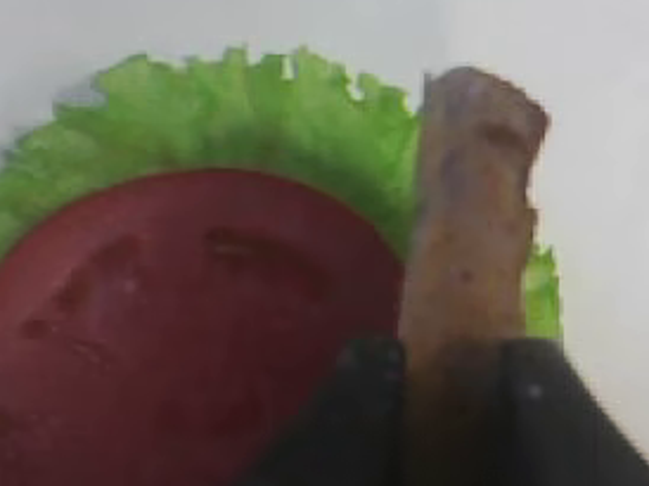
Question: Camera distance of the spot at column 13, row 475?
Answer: It's roughly 19.7cm from the lens.

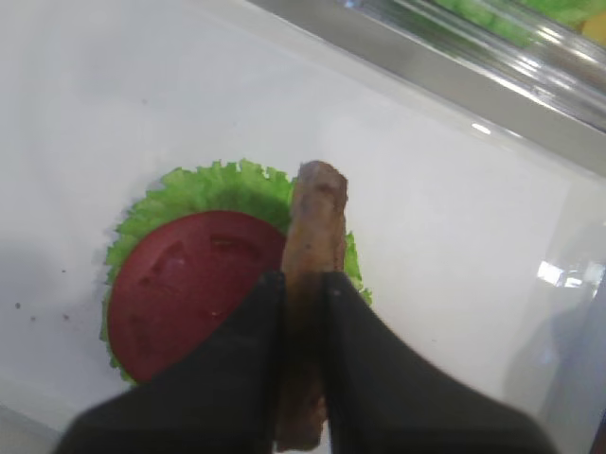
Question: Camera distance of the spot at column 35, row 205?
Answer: It's roughly 21.9cm from the lens.

